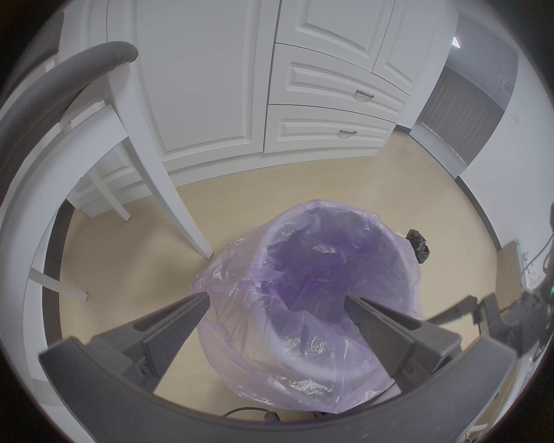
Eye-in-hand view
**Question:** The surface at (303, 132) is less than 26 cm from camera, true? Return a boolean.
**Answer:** False

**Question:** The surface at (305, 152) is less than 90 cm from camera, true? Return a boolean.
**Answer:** True

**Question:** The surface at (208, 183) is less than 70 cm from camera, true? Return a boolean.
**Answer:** True

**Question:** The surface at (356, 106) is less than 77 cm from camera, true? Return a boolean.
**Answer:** True

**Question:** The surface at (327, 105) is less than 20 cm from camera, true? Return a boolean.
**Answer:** False

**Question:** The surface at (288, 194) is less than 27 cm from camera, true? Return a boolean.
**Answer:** False

